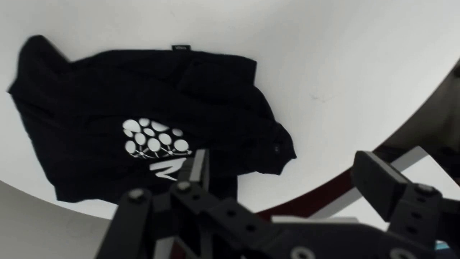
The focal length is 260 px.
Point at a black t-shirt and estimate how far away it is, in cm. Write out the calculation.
Pixel: (122, 109)
Edge pixels: (21, 115), (292, 142)
Span in pixels = √((292 - 21)² + (142 - 115)²) = 272 px
Actual span ≈ 41.1 cm
Distance from the camera = focal length × actual span / span in pixels = 260 × 41.1 / 272 = 39.3 cm
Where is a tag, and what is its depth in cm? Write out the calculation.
Pixel: (181, 48)
Edge pixels: (172, 48), (190, 47)
Span in pixels = √((190 - 172)² + (48 - 47)²) = 18 px
Actual span ≈ 2.6 cm
Distance from the camera = focal length × actual span / span in pixels = 260 × 2.6 / 18 = 37.6 cm
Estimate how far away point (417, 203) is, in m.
0.102
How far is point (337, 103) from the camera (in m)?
0.381
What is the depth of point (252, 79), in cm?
36.2
